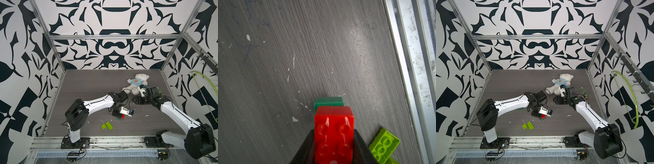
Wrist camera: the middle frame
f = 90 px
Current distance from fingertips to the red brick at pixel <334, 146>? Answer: 2.5 centimeters in a straight line.
